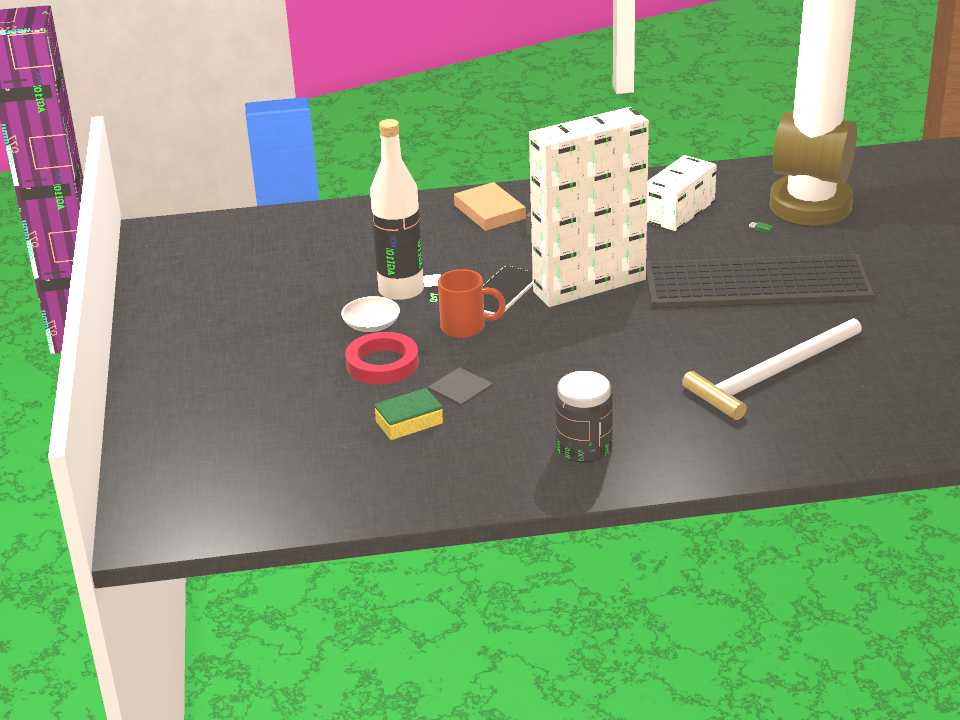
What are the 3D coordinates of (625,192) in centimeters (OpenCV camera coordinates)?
(23.2, -26.7, 267.6)

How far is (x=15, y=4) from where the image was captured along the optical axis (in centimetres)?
401.6

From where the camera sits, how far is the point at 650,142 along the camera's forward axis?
16.878 feet

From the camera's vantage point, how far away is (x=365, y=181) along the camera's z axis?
5.001 m

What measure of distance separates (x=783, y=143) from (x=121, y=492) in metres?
1.274

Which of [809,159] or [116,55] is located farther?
[116,55]

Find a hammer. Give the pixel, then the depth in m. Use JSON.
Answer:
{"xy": [765, 370], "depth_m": 2.512}

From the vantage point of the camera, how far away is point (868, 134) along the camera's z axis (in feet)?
16.838

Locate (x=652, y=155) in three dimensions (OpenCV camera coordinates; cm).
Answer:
(52.2, -61.8, 507.1)

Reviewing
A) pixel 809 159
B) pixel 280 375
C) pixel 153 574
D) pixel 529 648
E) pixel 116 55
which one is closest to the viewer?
pixel 153 574

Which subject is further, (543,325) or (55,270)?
(55,270)

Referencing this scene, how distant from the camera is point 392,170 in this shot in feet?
8.705

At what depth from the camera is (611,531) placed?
141.66 inches

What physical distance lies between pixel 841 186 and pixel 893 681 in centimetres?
96.0

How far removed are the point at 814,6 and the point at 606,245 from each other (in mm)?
526

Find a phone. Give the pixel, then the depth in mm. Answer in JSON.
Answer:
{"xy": [507, 287], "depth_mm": 2767}

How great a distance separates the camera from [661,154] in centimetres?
507.4

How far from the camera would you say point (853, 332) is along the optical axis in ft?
8.536

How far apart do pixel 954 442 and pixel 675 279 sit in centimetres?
56.9
